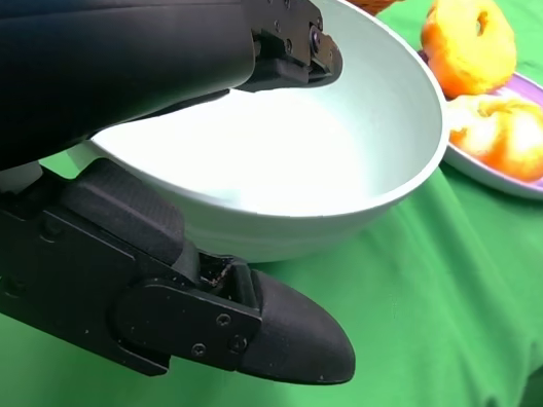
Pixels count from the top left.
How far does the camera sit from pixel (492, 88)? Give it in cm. Looks like 38.1 cm.
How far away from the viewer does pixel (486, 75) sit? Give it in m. Around 0.372 m.
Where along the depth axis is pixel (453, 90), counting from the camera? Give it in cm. Roughly 37.8 cm from the viewpoint.
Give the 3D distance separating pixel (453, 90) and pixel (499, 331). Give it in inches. roughly 9.1 in
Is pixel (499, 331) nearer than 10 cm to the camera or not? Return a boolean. False
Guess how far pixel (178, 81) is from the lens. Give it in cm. I'd estimate 6.2 cm.
